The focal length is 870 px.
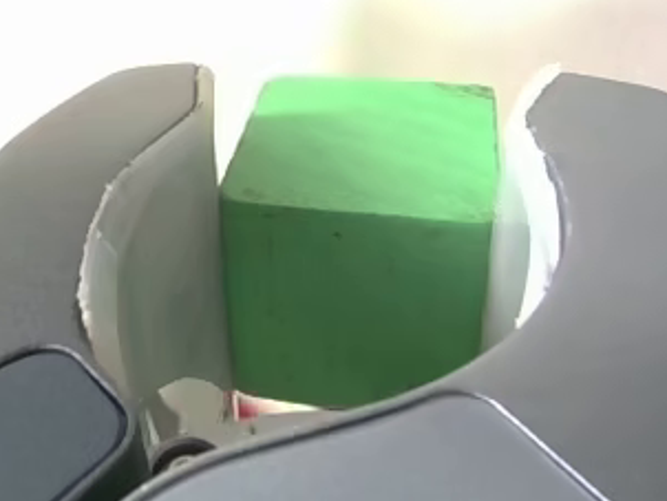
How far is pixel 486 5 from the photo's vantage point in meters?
0.18

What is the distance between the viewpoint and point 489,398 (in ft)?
0.21

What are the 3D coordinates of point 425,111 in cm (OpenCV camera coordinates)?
(1.3, -2.0, 12.3)

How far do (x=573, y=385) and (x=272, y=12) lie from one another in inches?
5.34

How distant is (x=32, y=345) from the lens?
0.07 metres

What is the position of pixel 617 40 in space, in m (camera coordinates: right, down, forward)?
(0.057, -0.043, 0.178)

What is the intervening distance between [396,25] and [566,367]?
127 millimetres

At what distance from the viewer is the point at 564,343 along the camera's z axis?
0.07 meters

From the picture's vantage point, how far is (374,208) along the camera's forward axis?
0.11 metres

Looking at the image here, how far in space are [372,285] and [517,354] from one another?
0.146ft

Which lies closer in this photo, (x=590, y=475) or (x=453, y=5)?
(x=590, y=475)

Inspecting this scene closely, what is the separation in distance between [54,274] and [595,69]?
0.14m

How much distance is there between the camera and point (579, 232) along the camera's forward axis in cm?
7.9

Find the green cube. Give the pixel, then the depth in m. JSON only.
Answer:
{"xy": [363, 237], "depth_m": 0.108}

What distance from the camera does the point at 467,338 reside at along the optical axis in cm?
11.5

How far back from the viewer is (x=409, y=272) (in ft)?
0.36

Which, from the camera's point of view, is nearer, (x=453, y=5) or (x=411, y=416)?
(x=411, y=416)
